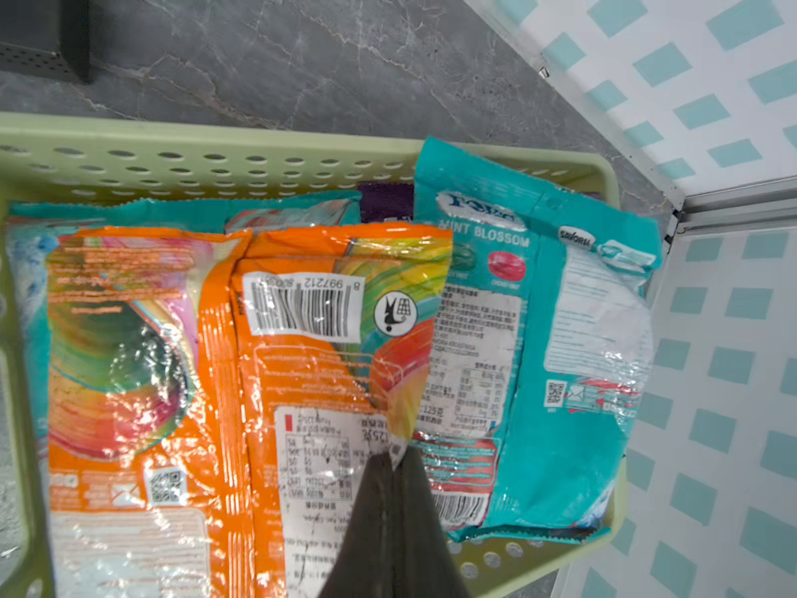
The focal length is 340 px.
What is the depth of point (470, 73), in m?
0.254
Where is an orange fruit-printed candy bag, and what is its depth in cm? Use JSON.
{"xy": [148, 457], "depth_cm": 10.4}
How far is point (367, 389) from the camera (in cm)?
9.8
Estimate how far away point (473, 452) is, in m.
0.150
